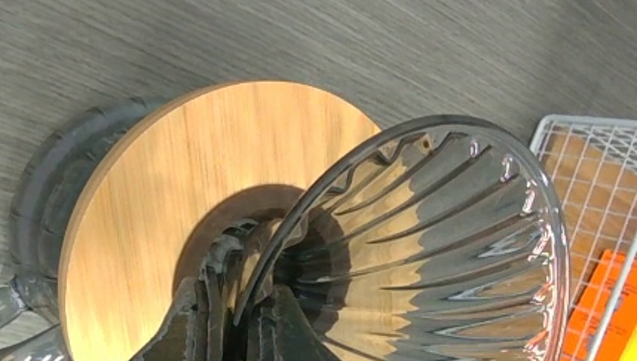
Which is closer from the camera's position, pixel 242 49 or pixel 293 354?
pixel 293 354

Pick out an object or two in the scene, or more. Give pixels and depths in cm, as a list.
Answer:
- wooden disc [156,213]: 16.1 cm

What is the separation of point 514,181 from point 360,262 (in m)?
0.043

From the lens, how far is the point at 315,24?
308 millimetres

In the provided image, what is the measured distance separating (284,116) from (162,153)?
0.114 ft

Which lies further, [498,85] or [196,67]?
[498,85]

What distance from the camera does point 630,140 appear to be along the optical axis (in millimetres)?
370

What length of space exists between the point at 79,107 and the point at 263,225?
127 millimetres

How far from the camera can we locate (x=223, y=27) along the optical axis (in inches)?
11.15

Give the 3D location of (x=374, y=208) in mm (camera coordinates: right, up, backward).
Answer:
(14, -7, -162)

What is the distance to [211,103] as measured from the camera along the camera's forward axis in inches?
6.54

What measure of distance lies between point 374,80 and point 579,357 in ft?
0.697

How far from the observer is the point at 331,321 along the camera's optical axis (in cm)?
17.1

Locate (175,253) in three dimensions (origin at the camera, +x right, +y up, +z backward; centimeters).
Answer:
(-3.7, -1.9, -16.3)

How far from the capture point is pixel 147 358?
91mm

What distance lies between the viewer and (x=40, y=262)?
24.5cm

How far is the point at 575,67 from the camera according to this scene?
0.406m

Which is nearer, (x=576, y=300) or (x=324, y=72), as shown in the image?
(x=324, y=72)
